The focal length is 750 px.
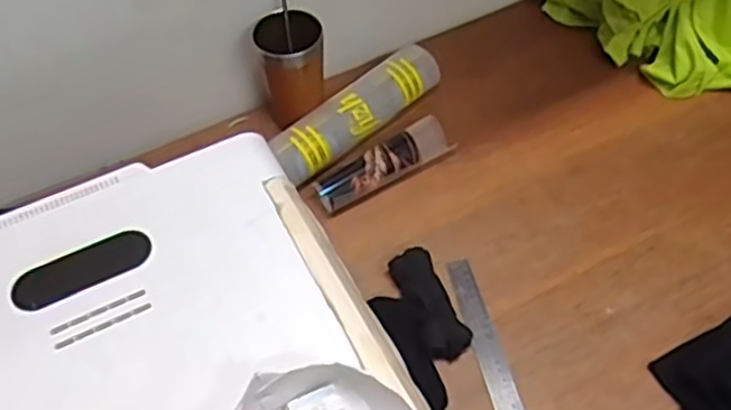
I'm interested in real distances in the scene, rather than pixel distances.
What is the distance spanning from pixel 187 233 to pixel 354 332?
7.03 inches

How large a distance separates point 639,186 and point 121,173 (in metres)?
0.604

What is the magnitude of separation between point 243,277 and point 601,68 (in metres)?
0.625

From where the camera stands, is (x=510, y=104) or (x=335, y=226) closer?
(x=335, y=226)

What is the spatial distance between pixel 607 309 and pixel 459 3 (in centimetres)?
50.8

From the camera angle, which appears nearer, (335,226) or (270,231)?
(270,231)

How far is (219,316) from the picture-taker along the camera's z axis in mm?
641

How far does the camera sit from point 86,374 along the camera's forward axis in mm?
615

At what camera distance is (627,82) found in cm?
102.6

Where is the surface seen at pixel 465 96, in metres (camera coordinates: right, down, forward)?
(0.133, -0.143, 0.994)

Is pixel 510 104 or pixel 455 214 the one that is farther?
pixel 510 104

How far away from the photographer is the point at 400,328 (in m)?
0.810

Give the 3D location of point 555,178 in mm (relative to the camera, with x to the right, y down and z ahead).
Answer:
(236, -33, 934)

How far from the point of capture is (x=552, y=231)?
88.4 cm

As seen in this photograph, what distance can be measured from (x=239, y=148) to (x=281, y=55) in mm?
197

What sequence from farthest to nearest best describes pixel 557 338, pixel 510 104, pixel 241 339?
1. pixel 510 104
2. pixel 557 338
3. pixel 241 339

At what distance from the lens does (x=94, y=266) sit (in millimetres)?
667

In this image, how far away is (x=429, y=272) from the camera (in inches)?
32.84

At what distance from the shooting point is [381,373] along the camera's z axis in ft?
1.989

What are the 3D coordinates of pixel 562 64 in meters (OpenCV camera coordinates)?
(0.270, -0.193, 1.030)

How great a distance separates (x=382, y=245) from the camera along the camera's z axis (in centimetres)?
87.9

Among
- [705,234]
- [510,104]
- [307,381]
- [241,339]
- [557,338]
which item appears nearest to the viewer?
[307,381]

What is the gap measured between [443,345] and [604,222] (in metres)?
0.263
